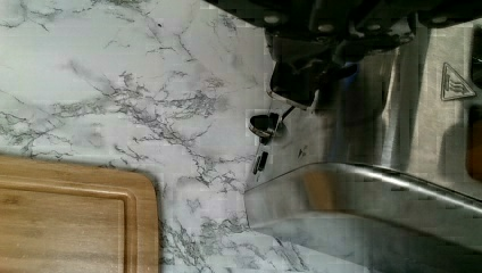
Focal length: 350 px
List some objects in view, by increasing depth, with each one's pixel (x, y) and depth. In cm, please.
1. stainless steel toaster: [381, 172], 16.0 cm
2. wooden cutting board: [55, 217], 26.9 cm

